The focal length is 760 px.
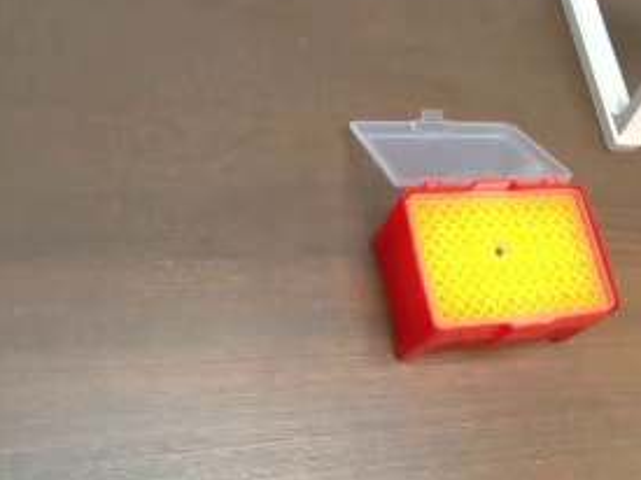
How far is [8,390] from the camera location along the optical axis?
14.96 inches

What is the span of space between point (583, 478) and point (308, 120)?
11.15 inches

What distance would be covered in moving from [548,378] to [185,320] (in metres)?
0.226

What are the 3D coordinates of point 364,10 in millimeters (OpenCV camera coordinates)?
(33, -166, 553)

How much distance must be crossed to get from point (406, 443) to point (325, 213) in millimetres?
148

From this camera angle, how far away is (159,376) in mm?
402

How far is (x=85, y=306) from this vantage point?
0.407 meters

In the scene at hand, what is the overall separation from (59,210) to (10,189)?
0.091ft

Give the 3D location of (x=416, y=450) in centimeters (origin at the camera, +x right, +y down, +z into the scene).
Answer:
(5.5, 12.0, 42.1)

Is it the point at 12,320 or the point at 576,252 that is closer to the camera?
the point at 12,320

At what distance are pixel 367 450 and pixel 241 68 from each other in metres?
0.256

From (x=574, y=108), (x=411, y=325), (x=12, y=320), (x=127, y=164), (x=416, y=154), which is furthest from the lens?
(x=574, y=108)

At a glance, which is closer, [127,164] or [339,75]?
[127,164]

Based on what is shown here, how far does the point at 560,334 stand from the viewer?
1.506 feet

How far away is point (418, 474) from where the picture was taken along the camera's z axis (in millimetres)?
415

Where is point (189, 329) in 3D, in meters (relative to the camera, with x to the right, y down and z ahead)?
(-0.070, 0.049, 0.417)

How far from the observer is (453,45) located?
1.846 feet

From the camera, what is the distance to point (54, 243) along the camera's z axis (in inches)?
16.44

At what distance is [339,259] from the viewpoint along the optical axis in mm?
460

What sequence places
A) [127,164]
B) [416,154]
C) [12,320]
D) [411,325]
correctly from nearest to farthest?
[12,320] → [411,325] → [127,164] → [416,154]

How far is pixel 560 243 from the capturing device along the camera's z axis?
43.7cm

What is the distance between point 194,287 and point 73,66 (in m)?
0.157

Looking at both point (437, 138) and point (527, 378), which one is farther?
point (437, 138)
